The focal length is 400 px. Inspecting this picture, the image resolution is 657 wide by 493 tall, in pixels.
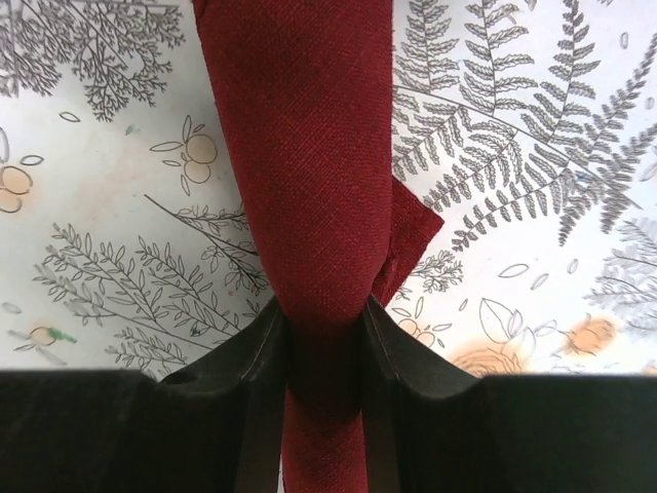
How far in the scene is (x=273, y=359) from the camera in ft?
0.302

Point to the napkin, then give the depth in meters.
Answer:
(309, 154), 0.103 meters

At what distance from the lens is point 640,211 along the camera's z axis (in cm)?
16.1

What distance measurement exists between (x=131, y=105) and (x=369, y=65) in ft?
0.251

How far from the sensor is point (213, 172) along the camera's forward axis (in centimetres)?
13.7

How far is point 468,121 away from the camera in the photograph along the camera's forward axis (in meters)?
0.141

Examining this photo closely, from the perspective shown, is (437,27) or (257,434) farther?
(437,27)

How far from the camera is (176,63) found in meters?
0.124

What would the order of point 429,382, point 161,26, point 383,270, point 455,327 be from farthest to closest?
point 455,327, point 383,270, point 161,26, point 429,382

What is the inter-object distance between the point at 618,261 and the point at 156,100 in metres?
0.189

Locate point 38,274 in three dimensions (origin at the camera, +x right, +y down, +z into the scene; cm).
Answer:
(-10.3, 0.8, 14.2)

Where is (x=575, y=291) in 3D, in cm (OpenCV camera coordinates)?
(10.5, 1.7, 17.1)

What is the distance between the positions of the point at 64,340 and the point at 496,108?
18.1cm

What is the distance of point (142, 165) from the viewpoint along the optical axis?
13.3 centimetres

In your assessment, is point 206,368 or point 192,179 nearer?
point 206,368

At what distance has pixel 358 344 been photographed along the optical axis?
124mm

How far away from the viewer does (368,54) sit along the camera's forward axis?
10.3 cm

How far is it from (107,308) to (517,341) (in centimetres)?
16.9
